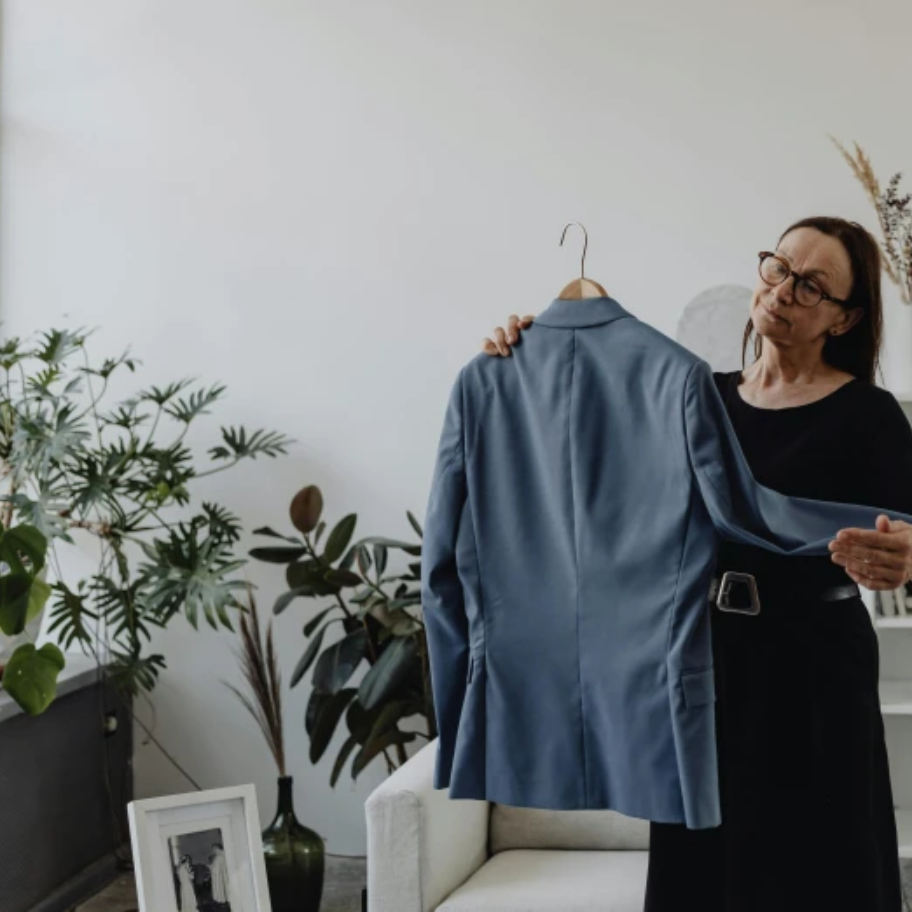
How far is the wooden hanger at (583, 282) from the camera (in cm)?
191.3
